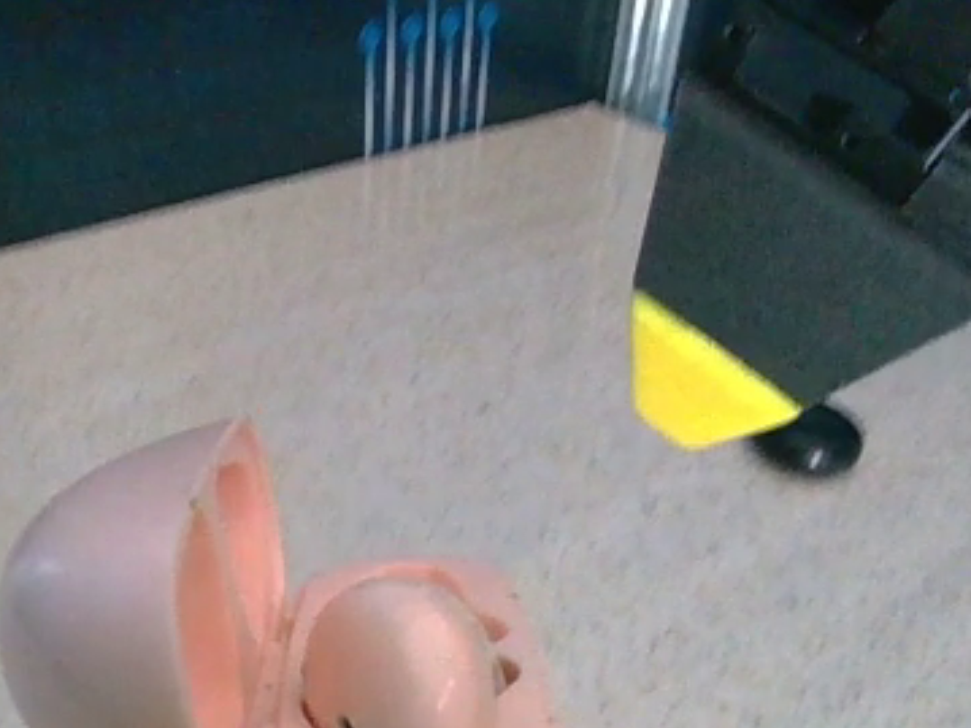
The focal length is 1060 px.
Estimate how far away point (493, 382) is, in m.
0.52
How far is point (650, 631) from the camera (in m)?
0.38
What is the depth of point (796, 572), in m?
0.41
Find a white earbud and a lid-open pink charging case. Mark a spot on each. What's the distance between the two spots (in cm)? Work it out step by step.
White earbud: pixel (398, 677), depth ≈ 6.4 cm
Lid-open pink charging case: pixel (152, 629), depth ≈ 5.9 cm
Difference in the image plane ≈ 1.4 cm
Depth difference = 6.4 - 5.9 = 0.5 cm
Distance = sqrt(difference in the image plane^2 + depth difference^2) = sqrt(1.4^2 + 0.5^2) = 1.5 cm
